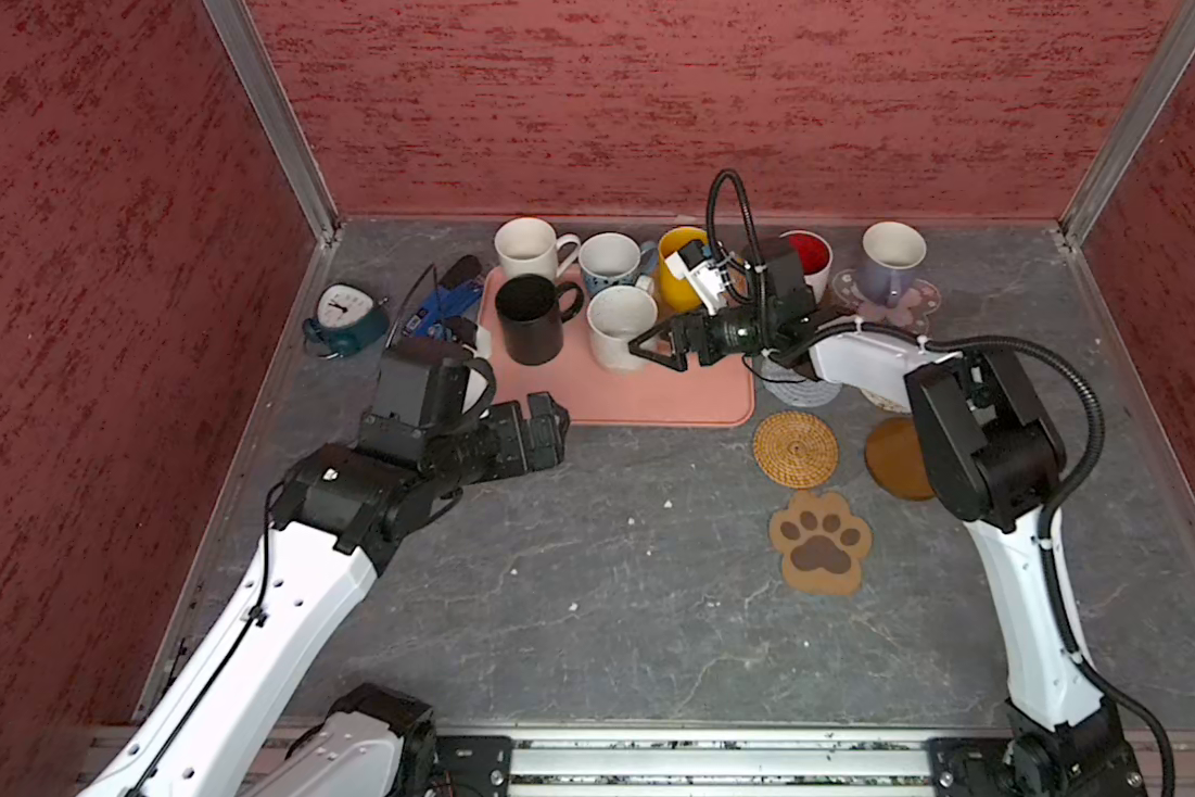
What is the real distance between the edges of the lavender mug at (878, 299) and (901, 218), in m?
0.122
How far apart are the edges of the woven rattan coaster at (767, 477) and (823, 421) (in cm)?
10.4
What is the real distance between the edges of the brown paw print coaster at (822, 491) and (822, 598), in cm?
12.2
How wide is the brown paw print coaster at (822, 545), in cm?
12.1
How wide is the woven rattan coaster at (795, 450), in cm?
10.0
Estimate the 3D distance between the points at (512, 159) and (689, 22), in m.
0.352
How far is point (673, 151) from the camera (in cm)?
116.0
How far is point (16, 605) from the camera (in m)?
0.685
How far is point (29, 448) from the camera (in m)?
0.697
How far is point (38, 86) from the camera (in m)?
0.705
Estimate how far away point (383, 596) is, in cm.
87.7
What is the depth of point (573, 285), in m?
1.067
